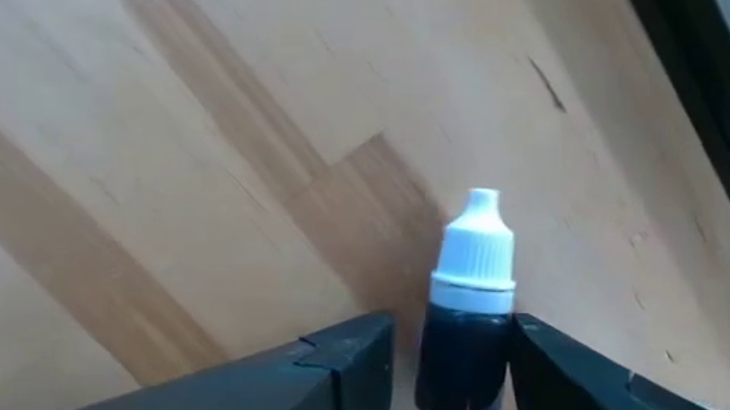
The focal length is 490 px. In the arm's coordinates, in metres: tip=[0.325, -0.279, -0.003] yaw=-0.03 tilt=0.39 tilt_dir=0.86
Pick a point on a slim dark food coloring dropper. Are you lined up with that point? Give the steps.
Slim dark food coloring dropper: at (464, 347)
Going straight down, the gripper lands at: (458, 331)
Gap right in the image: about -0.004 m
Gap up in the image: about 0.001 m
Image right, in the arm's axes = (cos(yaw), sin(yaw)) = (cos(-0.03), sin(-0.03)) = (1.000, -0.030)
Image up, in the arm's axes = (-sin(yaw), cos(yaw)) = (0.030, 1.000)
Move = gap right * image right + gap up * image up = -0.004 * (1.000, -0.030) + 0.001 * (0.030, 1.000) = (-0.004, 0.001) m
New position = tip + move = (0.325, -0.279) + (-0.004, 0.001) = (0.321, -0.278) m
Length of the move = sqrt((-0.004)^2 + 0.001^2) = 0.004 m
Lined up (within 0.02 m)? 0.004 < 0.02, so yes
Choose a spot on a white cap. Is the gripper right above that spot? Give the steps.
White cap: at (477, 244)
Going straight down, the gripper lands at: (458, 331)
Gap right in the image: about -0.001 m
Gap up in the image: about 0.021 m
Image right, in the arm's axes = (cos(yaw), sin(yaw)) = (cos(-0.03), sin(-0.03)) = (1.000, -0.030)
Image up, in the arm's axes = (-sin(yaw), cos(yaw)) = (0.030, 1.000)
Move = gap right * image right + gap up * image up = -0.001 * (1.000, -0.030) + 0.021 * (0.030, 1.000) = (0.000, 0.021) m
New position = tip + move = (0.325, -0.279) + (0.000, 0.021) = (0.325, -0.258) m
Length of the move = sqrt(0.000^2 + 0.021^2) = 0.021 m
Lined up (within 0.02 m)? 0.021 >= 0.02, so no
